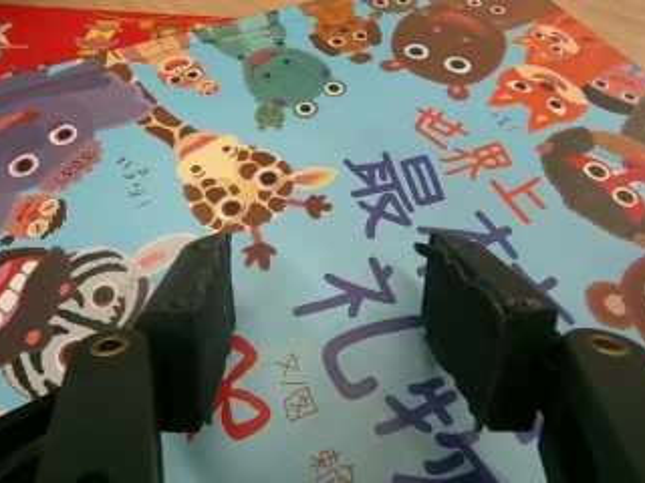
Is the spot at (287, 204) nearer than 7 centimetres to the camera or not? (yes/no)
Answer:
No.
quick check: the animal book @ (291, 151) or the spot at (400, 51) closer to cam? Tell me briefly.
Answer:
Closer: the animal book @ (291, 151)
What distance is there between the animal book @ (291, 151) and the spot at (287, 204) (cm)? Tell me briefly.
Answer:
About 2.0 centimetres, straight-line.
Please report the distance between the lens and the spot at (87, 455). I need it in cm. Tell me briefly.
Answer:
About 4.4 centimetres from the camera.
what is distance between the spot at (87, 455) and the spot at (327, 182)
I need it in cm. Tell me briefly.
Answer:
10.0 centimetres or so.
